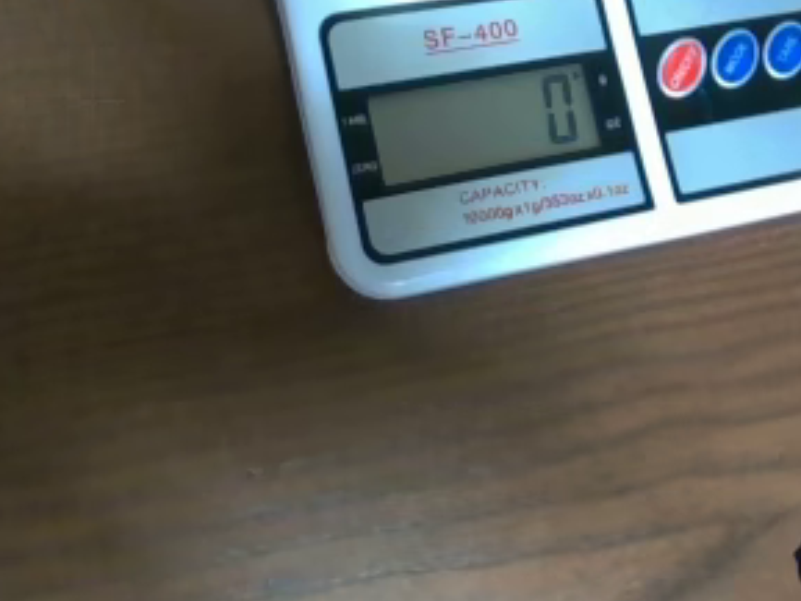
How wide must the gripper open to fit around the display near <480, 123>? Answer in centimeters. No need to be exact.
2
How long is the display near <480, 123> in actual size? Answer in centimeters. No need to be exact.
5
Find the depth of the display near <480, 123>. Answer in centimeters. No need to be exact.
20
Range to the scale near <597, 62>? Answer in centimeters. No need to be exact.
21
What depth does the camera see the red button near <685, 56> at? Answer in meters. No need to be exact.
0.21
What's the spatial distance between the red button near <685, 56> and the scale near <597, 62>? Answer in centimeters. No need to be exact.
2
